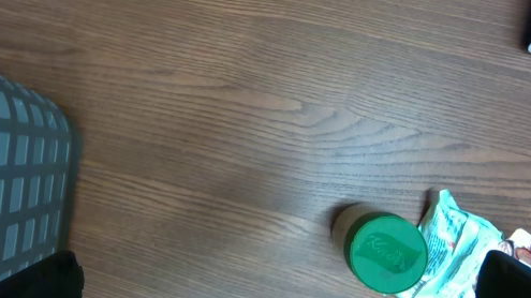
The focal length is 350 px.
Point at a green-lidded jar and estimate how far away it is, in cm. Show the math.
Location: (380, 241)
Edges: (349, 268), (412, 224)
Span in the image = √((412 - 349)² + (268 - 224)²) = 77 px
Real span ≈ 6.4 cm
Depth = focal length · real span / span in the image = 350 · 6.4 / 77 = 29.1 cm
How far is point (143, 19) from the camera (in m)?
0.392
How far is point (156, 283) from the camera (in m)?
0.380
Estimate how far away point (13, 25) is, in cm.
39.7
